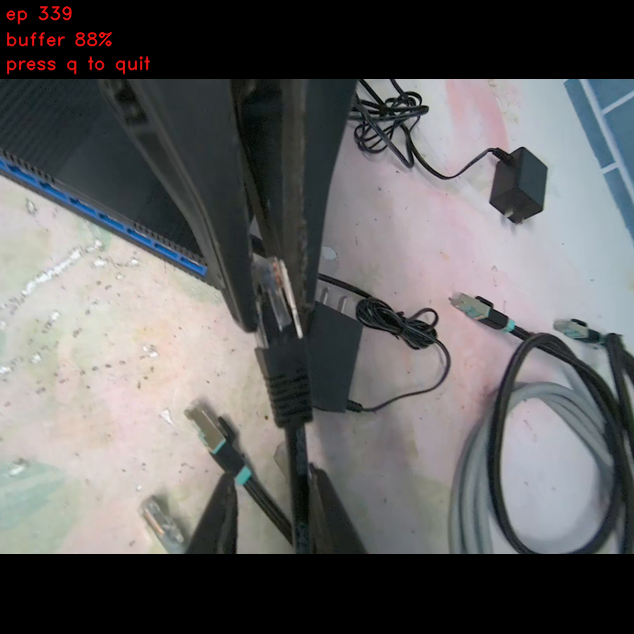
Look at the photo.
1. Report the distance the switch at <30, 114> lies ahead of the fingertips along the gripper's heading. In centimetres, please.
11.4
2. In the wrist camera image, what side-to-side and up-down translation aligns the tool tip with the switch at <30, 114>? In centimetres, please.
10.8 left and 8.8 up
